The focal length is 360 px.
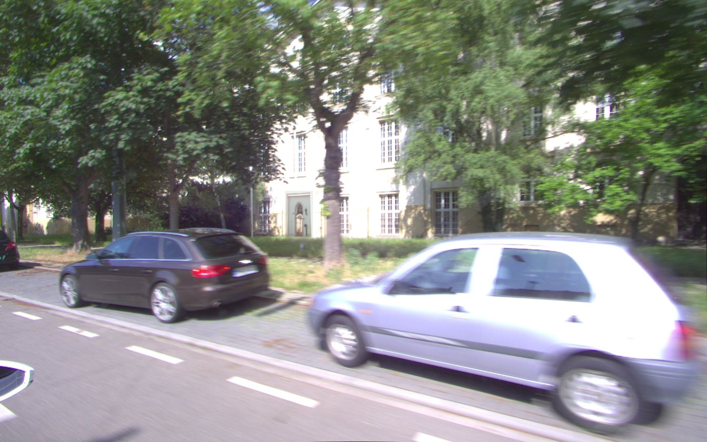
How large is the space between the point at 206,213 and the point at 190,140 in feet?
69.8

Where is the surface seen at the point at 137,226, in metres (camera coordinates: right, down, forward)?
(-24.64, -0.14, 41.23)

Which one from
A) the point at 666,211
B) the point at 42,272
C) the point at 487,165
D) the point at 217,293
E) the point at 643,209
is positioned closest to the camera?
the point at 217,293

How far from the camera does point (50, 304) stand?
7.32 m

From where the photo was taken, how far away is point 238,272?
236 inches

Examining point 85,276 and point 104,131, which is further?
point 104,131

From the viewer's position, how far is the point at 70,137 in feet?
31.9

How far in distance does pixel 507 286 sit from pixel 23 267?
1658cm

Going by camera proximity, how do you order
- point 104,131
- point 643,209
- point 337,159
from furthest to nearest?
point 643,209 > point 104,131 > point 337,159

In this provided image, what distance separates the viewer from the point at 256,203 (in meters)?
28.9

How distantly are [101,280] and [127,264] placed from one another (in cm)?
73

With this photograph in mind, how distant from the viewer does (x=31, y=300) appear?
7.85 m

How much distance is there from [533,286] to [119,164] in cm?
1549

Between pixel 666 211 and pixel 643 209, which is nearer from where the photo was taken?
pixel 643 209

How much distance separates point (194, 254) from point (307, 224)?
25.6 meters

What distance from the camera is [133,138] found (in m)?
9.57

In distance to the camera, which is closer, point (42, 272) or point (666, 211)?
point (42, 272)

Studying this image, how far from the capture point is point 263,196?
34028 mm

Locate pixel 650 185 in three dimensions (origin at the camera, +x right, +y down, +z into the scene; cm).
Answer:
(1374, -189, 1674)

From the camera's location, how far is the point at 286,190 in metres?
32.4

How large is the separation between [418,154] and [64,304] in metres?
18.3

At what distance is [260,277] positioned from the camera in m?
6.32

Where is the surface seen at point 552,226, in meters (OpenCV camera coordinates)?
(12.42, -0.07, 22.58)
